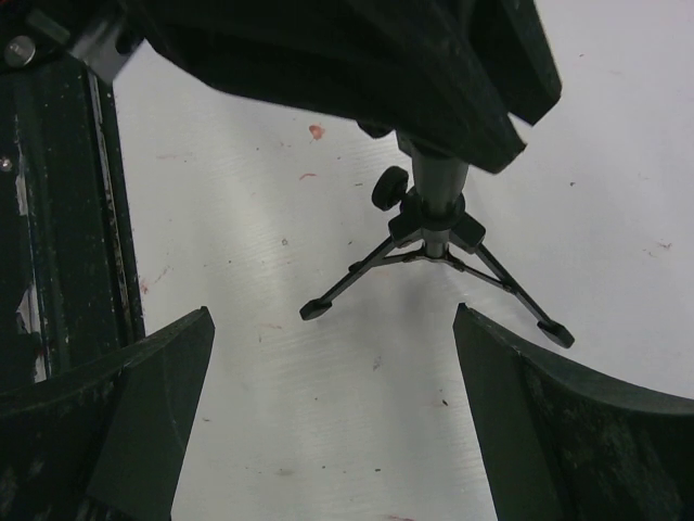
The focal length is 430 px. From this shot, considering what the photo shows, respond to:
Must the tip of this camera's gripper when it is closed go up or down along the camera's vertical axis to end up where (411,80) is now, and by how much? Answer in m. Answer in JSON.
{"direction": "up", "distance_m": 0.057}

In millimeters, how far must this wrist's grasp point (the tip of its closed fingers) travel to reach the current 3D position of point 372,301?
143

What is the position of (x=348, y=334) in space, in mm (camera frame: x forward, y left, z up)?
(289, 1, -49)

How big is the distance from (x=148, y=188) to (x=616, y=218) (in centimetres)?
33.8

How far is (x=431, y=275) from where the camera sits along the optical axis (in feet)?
0.94

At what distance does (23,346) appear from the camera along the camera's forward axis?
0.32 m

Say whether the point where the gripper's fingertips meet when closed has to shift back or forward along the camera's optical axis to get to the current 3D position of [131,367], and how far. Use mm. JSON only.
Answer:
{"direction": "back", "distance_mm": 54}

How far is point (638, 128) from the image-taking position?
28.3 centimetres

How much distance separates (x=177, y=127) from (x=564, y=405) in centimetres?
34.1

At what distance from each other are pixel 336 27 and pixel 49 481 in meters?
0.09

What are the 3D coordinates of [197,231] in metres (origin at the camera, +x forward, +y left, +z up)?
(0.318, 0.114, 0.023)

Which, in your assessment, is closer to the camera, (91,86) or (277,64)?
(277,64)

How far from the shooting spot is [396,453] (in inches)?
10.71

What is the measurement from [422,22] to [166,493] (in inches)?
4.94

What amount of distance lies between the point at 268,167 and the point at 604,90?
0.24 metres

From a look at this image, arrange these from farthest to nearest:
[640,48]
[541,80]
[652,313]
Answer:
[640,48] > [652,313] > [541,80]

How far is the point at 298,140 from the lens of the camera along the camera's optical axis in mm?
318

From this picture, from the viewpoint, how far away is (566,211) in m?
0.28

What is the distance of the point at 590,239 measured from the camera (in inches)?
10.86

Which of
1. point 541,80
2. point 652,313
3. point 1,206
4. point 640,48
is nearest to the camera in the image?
point 541,80

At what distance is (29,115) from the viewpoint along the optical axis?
35.8cm

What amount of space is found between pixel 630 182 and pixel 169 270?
1.074 feet

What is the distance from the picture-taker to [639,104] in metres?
0.28

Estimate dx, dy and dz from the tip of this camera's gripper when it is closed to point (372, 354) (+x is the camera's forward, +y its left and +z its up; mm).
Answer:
(135, -21, -41)

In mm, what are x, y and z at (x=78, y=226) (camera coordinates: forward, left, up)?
(334, 215, 29)

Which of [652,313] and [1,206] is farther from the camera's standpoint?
[1,206]
